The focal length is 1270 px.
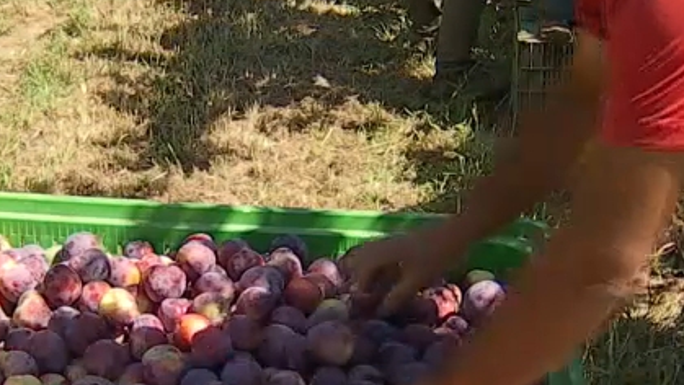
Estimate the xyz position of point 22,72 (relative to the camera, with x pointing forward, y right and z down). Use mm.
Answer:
(4254, -1090, -410)

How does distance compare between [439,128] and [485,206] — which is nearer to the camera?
[485,206]

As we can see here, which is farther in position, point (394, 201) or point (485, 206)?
point (394, 201)

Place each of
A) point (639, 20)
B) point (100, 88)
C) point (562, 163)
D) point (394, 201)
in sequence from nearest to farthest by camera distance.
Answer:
point (639, 20) → point (562, 163) → point (394, 201) → point (100, 88)

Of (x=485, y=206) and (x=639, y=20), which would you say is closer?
(x=639, y=20)

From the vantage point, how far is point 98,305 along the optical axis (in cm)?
219

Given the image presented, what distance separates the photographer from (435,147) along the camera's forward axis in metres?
3.83

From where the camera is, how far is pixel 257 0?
4938mm

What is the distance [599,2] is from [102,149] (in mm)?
2406

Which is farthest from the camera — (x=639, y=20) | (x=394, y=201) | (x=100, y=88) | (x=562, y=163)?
(x=100, y=88)

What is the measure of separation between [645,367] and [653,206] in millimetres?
1584

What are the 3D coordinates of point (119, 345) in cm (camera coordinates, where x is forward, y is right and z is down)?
(213, -38, 26)

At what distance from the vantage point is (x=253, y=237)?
2.40 meters

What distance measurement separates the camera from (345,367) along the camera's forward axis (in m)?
2.10

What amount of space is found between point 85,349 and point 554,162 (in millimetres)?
841

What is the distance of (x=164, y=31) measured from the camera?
461cm

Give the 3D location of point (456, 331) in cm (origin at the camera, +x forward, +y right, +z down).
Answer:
(216, 19, 23)

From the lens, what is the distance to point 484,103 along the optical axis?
403cm

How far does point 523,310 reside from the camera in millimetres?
1492

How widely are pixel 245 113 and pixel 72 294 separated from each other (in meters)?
1.87

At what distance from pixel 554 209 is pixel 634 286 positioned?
1915mm

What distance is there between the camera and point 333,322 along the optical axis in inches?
83.4

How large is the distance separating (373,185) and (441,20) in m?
0.79
